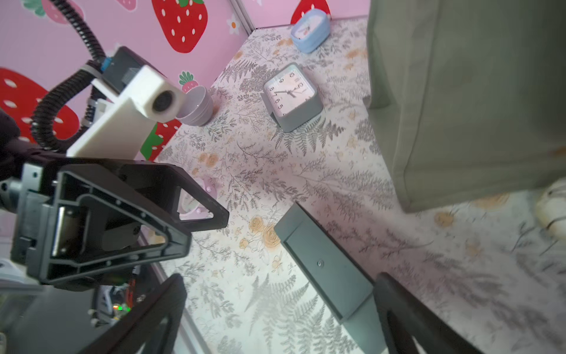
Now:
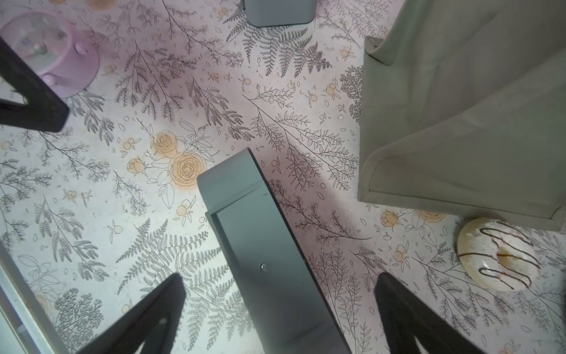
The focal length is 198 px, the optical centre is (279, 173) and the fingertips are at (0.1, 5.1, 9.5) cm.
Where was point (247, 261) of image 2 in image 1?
[311, 265]
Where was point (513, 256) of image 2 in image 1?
out of view
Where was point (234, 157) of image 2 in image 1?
[290, 209]
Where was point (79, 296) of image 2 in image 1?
[228, 341]
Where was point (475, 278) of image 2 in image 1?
out of view
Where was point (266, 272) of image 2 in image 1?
[322, 266]
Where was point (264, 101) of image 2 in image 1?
[307, 172]
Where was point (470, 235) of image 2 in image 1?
[540, 205]
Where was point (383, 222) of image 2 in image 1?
[439, 224]
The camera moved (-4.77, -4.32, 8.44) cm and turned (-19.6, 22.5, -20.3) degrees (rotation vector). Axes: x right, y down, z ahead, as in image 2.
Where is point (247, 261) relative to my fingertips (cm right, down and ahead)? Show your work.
Same point in image 1: (311, 265)
Lens distortion: small
With the camera's turn undone = (311, 265) rotated by (19.6, -22.5, 20.3) degrees = (213, 185)
Shift in y = 185 - 261 = -76 px
Pixels from centre = 185 - 173 = 12 px
Depth = (focal length * move down - pixels from centre * move ahead) / shift = (198 * (-4.32) - 12 * 8.44) / (-76) = (-855.36 - 101.28) / (-76) = -956.64 / (-76) = 12.6 cm
Right of the camera: about -2.0 cm
Down from the camera: about 5.2 cm
From the fingertips = (right, down, depth) - fingertips = (-2.0, 5.2, 12.6) - (0.1, 5.1, 9.5) = (-2.1, 0.1, 3.1) cm
Would closing now pinch that exact spot? no
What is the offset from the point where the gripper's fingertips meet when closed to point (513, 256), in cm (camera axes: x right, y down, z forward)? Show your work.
Same point in image 1: out of view, so can't triangulate
Estimated depth: about 20.6 cm
Right of the camera: about 24.4 cm
Down from the camera: about 8.1 cm
From the fingertips = (right, down, depth) - fingertips = (24.4, 8.1, 20.6) - (0.1, 5.1, 9.5) = (24.3, 3.0, 11.1) cm
Would closing now pinch that exact spot? no
